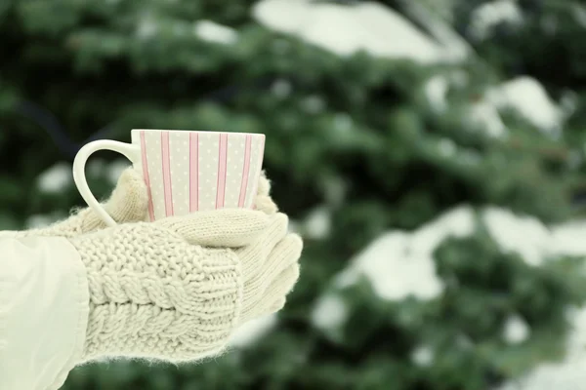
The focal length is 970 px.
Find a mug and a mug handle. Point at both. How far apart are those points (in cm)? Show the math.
Mug: pixel (185, 170), depth ~ 66.7 cm
Mug handle: pixel (81, 175), depth ~ 67.2 cm
Gap across the image ~ 7.2 cm
Depth gap = 67.2 - 66.7 = 0.5 cm
Distance = sqrt(gap across the image**2 + depth gap**2) = sqrt(7.2**2 + 0.5**2) = 7.2 cm
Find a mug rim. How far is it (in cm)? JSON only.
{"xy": [195, 132], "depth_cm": 66.7}
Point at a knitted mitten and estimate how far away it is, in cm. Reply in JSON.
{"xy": [185, 282], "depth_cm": 64.8}
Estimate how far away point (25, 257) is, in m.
0.633
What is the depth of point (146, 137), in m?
0.675
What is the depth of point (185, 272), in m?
0.649
